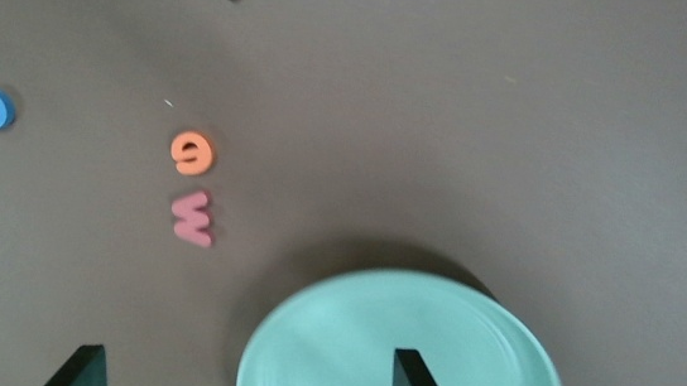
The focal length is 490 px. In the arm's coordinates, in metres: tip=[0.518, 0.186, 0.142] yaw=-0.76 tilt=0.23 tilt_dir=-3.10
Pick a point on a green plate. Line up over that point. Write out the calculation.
Green plate: at (383, 376)
Where the gripper would land: (303, 214)
Error right in the image: about 0.053 m
Error up in the image: about -0.110 m
Image right, in the arm's axes = (cos(yaw), sin(yaw)) = (cos(-0.76), sin(-0.76)) = (0.725, -0.689)
Image up, in the arm's axes = (-sin(yaw), cos(yaw)) = (0.689, 0.725)
Move = error right * image right + error up * image up = 0.053 * (0.725, -0.689) + (-0.110) * (0.689, 0.725) = (-0.037, -0.116) m
Goal = tip + move = (0.518, 0.186) + (-0.037, -0.116) = (0.481, 0.070) m
Length of the move = sqrt((-0.037)^2 + (-0.116)^2) = 0.122 m
Lined up before the move (within 0.02 m)? 0.122 >= 0.02, so no
